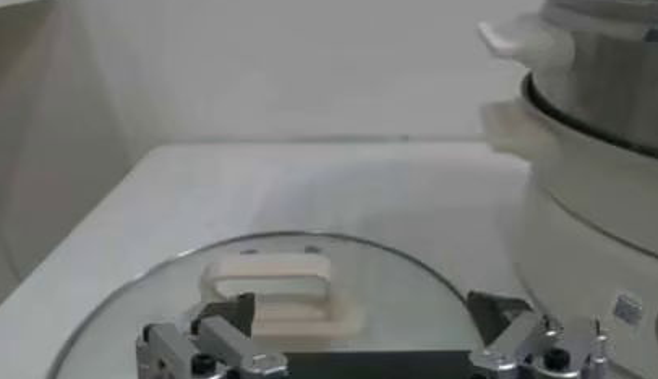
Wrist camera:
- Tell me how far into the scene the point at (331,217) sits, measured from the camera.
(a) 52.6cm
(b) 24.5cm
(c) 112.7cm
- a
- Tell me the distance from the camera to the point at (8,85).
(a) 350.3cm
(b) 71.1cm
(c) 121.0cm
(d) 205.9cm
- b
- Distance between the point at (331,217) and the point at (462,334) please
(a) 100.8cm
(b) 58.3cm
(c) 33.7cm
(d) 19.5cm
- d
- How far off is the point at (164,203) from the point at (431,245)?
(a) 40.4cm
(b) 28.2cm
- b
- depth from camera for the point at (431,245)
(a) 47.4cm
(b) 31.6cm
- a
